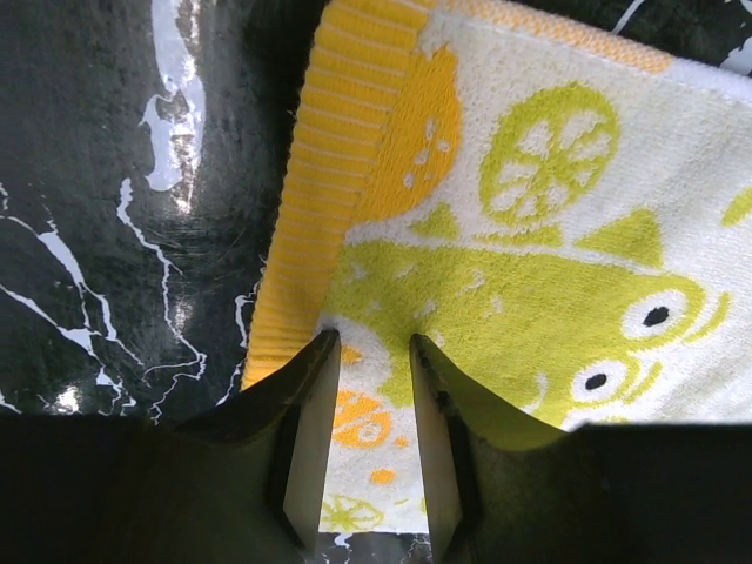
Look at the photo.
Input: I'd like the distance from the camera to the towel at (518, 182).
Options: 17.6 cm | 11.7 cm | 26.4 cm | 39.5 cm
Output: 11.7 cm
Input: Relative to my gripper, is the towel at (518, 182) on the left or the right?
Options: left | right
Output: right
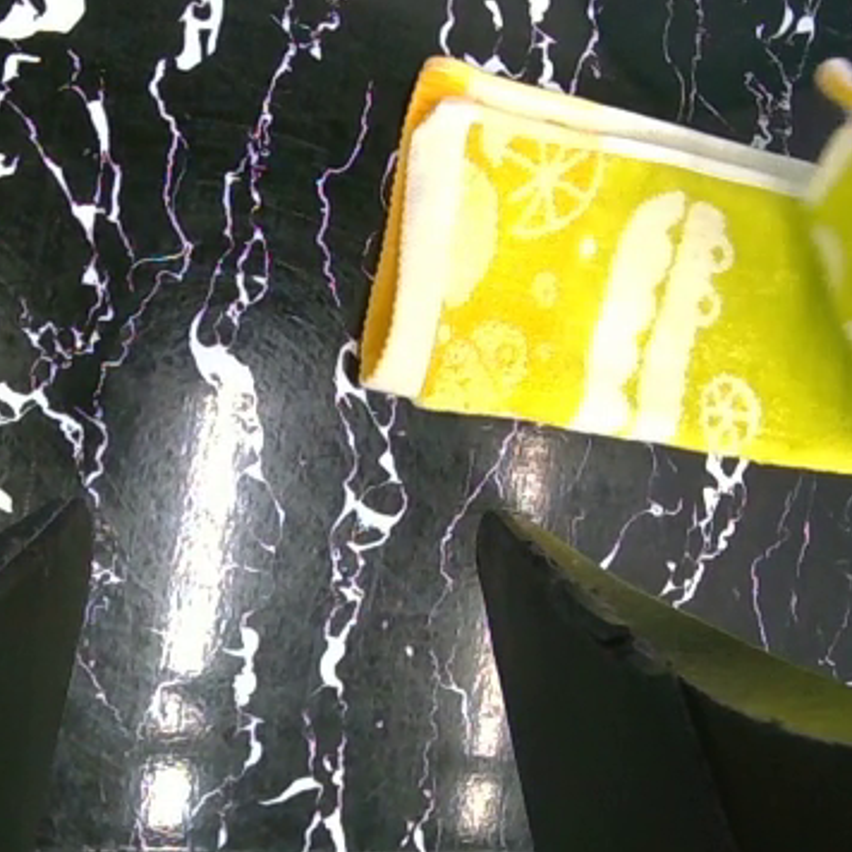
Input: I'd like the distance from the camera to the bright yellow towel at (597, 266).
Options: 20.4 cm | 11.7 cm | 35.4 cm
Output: 35.4 cm
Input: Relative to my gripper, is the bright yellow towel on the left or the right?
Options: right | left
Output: right
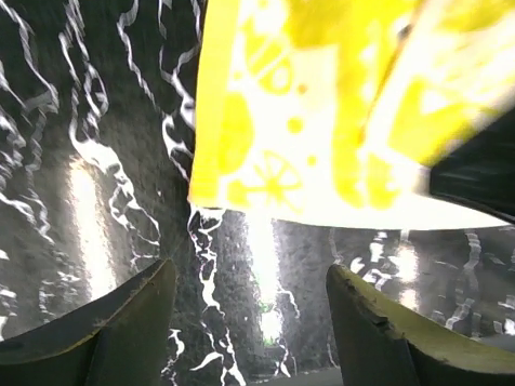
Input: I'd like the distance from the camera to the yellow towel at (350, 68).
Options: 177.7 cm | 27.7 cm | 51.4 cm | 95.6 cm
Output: 27.7 cm
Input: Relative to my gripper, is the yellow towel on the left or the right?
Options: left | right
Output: right
